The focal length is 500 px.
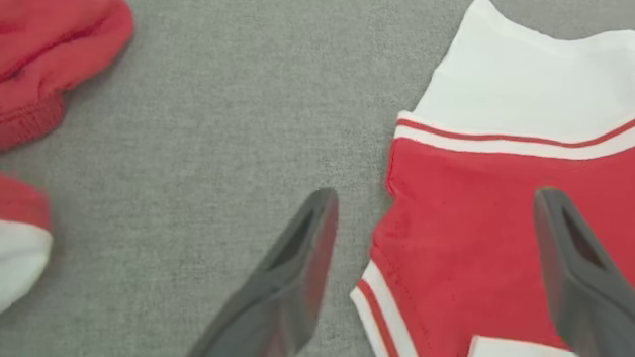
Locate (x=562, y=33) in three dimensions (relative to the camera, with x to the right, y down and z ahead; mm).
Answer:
(150, -90, 278)

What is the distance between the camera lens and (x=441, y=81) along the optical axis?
0.783 feet

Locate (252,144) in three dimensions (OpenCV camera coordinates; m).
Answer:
(-0.027, -0.015, 0.227)

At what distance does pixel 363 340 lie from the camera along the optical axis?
0.182m

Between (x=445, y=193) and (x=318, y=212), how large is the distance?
11.6cm

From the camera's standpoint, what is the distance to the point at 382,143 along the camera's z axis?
0.227 m

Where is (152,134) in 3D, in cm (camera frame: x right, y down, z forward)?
(-7.0, -2.0, 23.2)

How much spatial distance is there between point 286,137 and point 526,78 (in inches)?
5.06

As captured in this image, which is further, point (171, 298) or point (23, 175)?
point (23, 175)

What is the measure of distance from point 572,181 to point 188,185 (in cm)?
16.7

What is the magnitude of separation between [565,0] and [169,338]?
0.304 metres

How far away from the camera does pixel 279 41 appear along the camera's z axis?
0.266 m

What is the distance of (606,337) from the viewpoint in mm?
64

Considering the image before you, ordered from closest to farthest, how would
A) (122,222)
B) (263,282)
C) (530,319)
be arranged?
(263,282), (530,319), (122,222)

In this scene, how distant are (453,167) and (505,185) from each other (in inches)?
0.96

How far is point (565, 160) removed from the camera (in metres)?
0.214

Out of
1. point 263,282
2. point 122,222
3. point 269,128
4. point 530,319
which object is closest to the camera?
point 263,282

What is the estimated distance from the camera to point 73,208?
213 mm

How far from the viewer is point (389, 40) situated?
269mm

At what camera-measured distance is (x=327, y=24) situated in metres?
0.277

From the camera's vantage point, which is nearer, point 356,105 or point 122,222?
point 122,222

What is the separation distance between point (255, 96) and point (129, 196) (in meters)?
0.069

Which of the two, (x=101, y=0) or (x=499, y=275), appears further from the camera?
(x=101, y=0)
